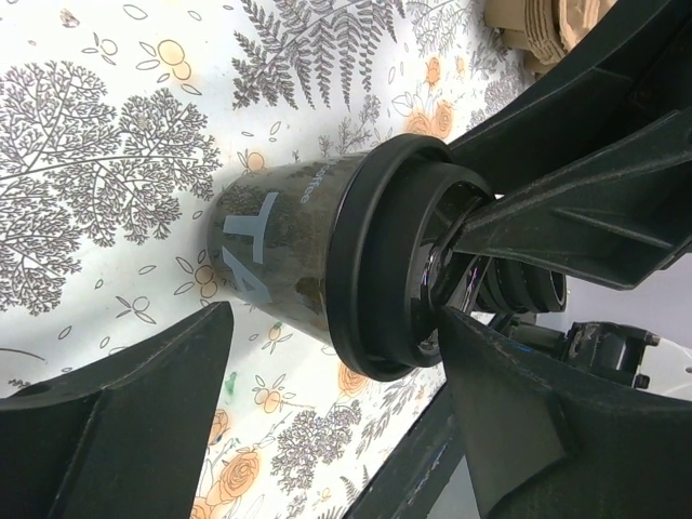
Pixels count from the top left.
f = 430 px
What distance separates point (444, 182) from the camera?
=> The camera is 132 millimetres from point (444, 182).
What's the camera depth reading for point (389, 37)?
=> Roughly 275 millimetres from the viewpoint.
Quick one: depth of point (110, 321)?
=> About 171 millimetres from the camera.
Pick the farther one: point (311, 342) or point (374, 475).
=> I'd go with point (374, 475).
camera to point (318, 447) distance pls
=> Estimated at 285 millimetres.
From where this photo was taken, how far away is point (479, 267)?
=> The camera is 168 millimetres from point (479, 267).
